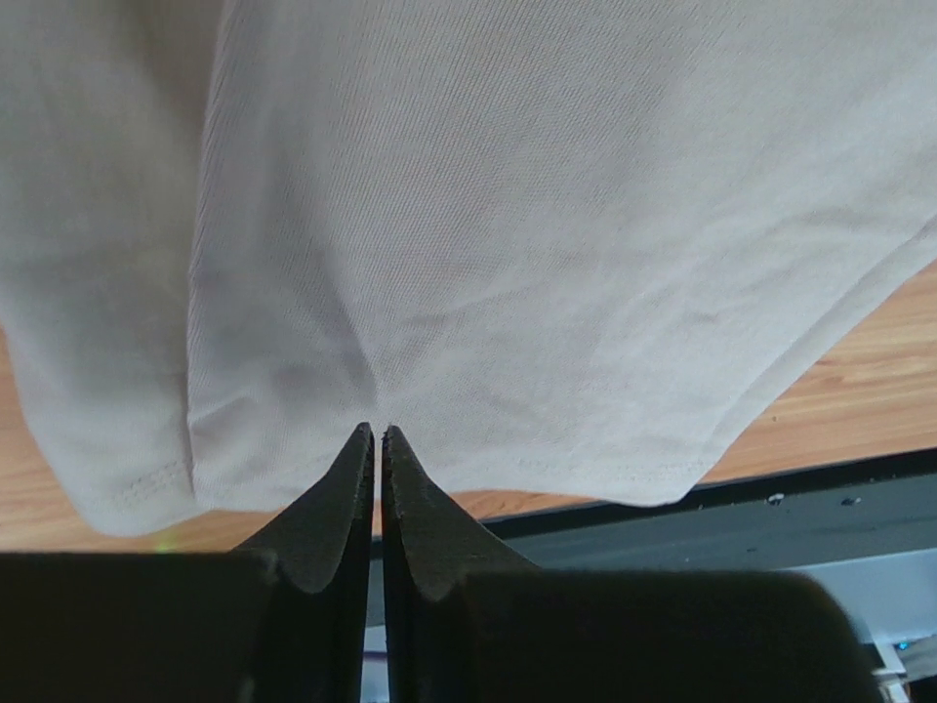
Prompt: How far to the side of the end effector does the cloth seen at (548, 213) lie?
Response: Right by 34 mm

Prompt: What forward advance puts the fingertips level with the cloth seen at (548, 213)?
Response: 21 mm

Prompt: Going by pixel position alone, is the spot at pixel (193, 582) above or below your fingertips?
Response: Below

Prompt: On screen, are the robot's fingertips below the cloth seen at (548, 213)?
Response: Yes

